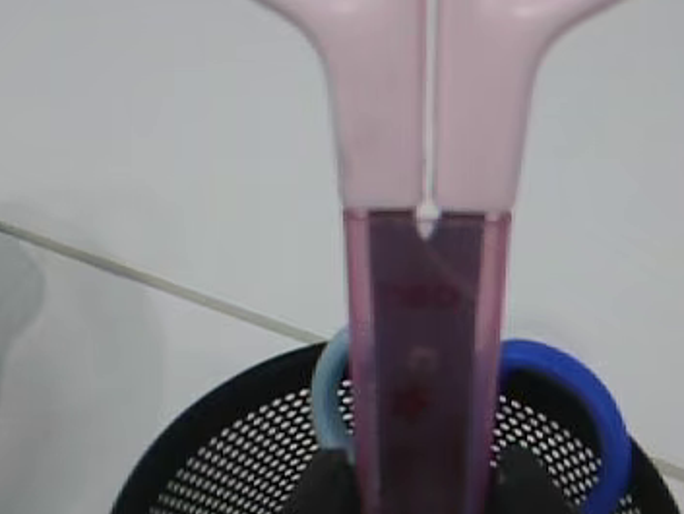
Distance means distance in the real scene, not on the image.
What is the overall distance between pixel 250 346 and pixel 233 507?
153 mm

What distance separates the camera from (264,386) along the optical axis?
6.27 inches

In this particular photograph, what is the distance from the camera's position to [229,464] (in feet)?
0.518

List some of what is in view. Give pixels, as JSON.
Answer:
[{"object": "black mesh pen holder", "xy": [192, 511]}]

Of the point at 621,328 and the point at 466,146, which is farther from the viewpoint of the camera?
the point at 621,328

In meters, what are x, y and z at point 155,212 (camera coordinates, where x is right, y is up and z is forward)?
(-0.069, 0.017, 0.366)

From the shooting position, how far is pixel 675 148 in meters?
0.397

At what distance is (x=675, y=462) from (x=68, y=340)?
0.631 ft

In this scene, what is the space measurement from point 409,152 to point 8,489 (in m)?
0.209

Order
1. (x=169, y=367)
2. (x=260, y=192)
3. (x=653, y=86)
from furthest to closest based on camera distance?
(x=653, y=86) → (x=260, y=192) → (x=169, y=367)

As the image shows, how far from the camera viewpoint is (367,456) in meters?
0.113

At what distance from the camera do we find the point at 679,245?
347mm

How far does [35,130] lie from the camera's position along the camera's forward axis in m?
0.410

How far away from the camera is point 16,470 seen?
27.5cm

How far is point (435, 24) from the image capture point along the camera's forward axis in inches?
3.87

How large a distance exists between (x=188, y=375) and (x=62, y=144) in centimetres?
14.6

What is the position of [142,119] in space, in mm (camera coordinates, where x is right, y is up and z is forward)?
(-84, 58, 416)

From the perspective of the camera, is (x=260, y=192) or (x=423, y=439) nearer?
(x=423, y=439)
